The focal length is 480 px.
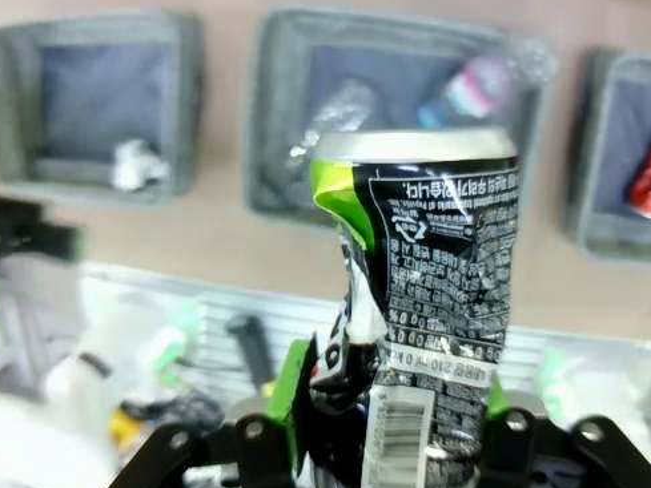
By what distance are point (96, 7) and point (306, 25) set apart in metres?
0.287

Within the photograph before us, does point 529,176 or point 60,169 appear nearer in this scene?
point 529,176

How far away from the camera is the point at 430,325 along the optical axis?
10.3cm

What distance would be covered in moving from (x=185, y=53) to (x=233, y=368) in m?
0.552

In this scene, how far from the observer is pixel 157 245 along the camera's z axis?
2.068ft

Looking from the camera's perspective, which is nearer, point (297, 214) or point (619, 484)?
point (619, 484)

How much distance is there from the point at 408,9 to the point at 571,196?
10.73 inches

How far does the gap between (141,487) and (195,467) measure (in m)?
0.013

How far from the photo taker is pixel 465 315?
10.2 cm

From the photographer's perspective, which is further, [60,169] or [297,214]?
[60,169]

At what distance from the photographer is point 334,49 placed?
502 millimetres

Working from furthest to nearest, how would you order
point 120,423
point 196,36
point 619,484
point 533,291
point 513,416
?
point 120,423 → point 533,291 → point 196,36 → point 513,416 → point 619,484

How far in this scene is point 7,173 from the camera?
56.3 cm

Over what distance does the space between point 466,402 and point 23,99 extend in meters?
0.683

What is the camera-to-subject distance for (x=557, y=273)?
55.3cm

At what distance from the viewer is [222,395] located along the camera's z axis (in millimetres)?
869

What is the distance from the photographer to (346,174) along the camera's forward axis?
100mm

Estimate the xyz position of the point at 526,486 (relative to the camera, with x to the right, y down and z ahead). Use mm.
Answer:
(38, 47, 81)

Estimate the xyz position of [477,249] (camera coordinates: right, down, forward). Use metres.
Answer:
(0.032, 0.001, 0.099)

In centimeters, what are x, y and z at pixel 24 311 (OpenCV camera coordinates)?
(-134.2, 30.0, 187.9)

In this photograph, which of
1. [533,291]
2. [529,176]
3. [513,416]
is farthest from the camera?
[533,291]

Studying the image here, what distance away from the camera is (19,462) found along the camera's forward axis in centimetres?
46.6

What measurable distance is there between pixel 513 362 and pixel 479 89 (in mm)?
526
